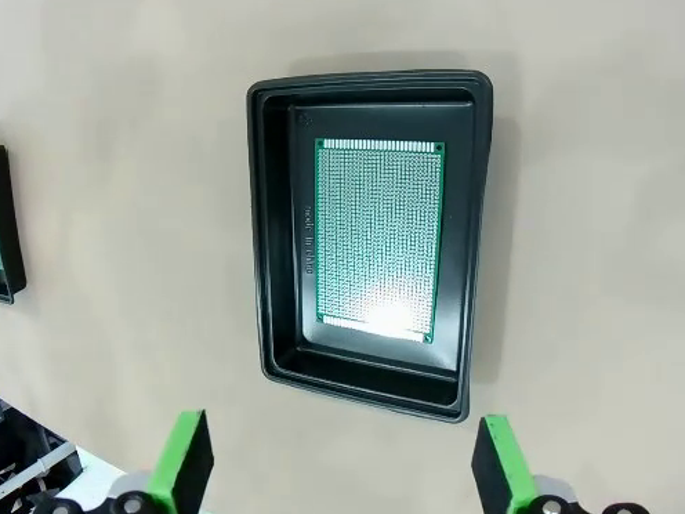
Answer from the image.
Input: Kindly provide the distance between point (297, 433) and point (386, 187). Report lengths in cm.
Output: 19.9
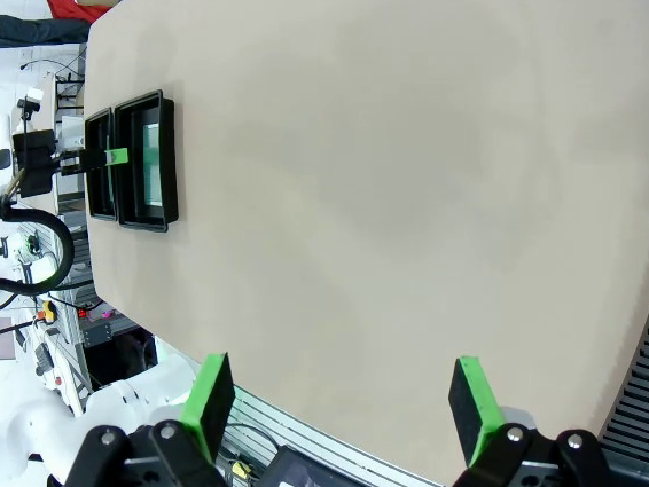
Input: Kindly provide the distance between point (4, 101) and point (628, 485). Report lengths in cm.
Output: 367.2
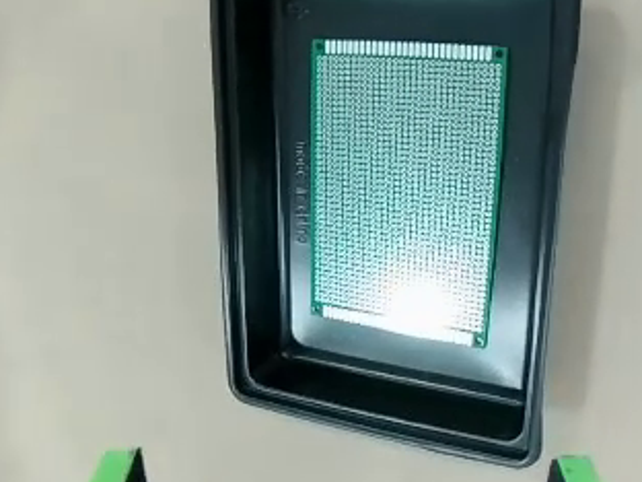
Input: Kindly provide the distance between point (538, 349) and point (169, 371). Report lengths in cm.
Output: 20.5
